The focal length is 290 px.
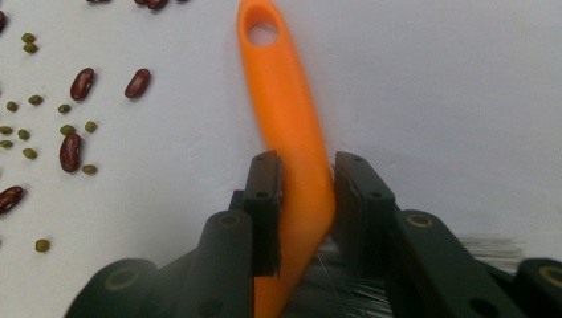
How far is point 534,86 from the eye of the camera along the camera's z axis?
0.120m

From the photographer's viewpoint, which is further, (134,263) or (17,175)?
(17,175)

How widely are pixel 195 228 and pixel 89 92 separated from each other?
88 millimetres

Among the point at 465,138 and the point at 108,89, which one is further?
the point at 108,89

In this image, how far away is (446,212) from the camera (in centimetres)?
10.9

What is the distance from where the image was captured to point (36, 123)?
0.449 feet

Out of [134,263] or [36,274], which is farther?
[36,274]

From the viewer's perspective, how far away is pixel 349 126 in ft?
0.402

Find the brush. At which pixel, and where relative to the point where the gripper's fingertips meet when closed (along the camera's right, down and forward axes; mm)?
[292,133], offset (-5, -15, -17)

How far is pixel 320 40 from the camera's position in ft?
0.448

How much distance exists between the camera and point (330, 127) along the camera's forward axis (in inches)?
4.85

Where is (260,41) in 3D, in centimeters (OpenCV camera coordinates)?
(-1.0, -5.6, 13.9)

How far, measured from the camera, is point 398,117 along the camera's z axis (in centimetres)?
12.2

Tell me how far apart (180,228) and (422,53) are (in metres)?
0.130

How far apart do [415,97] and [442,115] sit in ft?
0.043

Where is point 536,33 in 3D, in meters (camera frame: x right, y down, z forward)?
(0.113, -0.055, 0.127)

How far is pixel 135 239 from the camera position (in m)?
0.116

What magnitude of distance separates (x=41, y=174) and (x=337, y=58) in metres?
0.144
